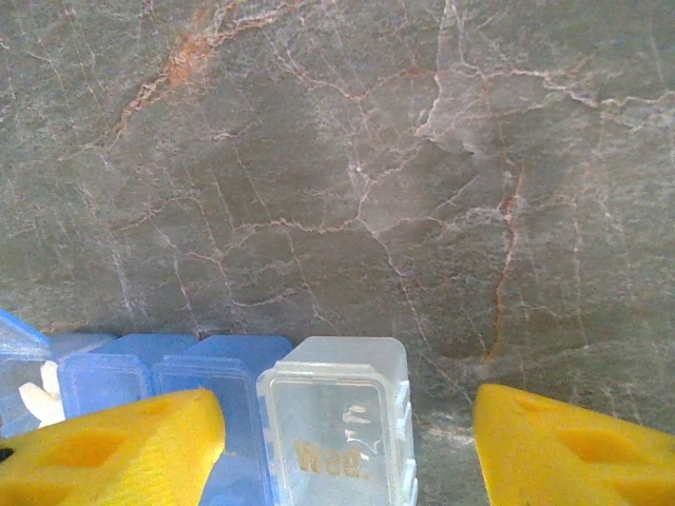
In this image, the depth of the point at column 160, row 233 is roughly 11 cm.
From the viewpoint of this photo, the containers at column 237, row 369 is 9 cm away.
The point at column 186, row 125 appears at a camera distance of 11 cm.
